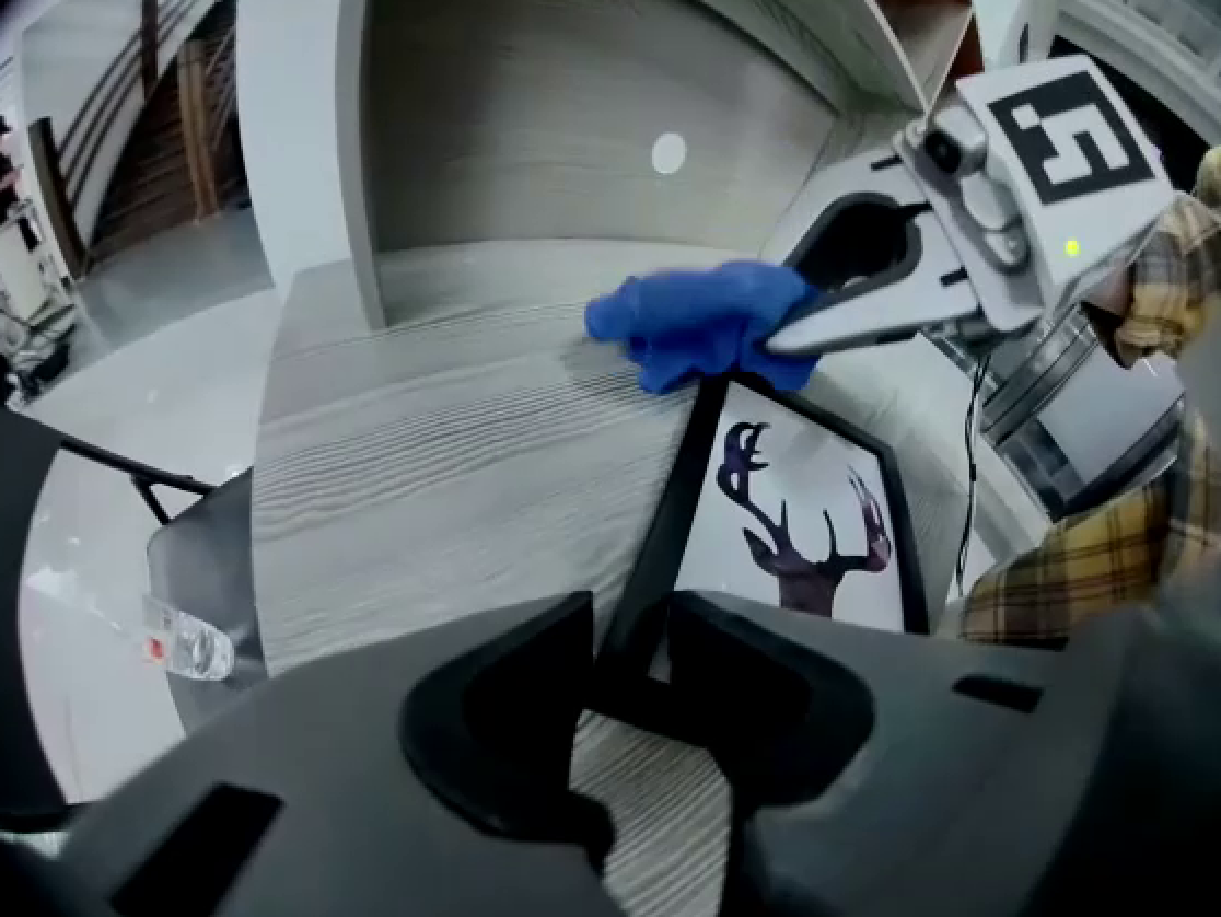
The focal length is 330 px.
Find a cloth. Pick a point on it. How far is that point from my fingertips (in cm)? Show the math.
Where the fingertips would meet: pixel (653, 588), depth ≈ 11.0 cm
Cloth: pixel (681, 322), depth ≈ 13.6 cm
Forward = object depth − fingertip depth = 13.6 − 11.0 = 2.6 cm
Right of the fingertips ≈ 1.4 cm
Down from the fingertips ≈ -10.2 cm
Distance = √(forward² + right² + down²) = √(2.6² + 1.4² + (-10.2)²) = 10.6 cm
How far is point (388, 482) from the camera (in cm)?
11.9
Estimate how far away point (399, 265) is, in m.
0.228
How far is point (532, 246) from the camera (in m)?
0.301
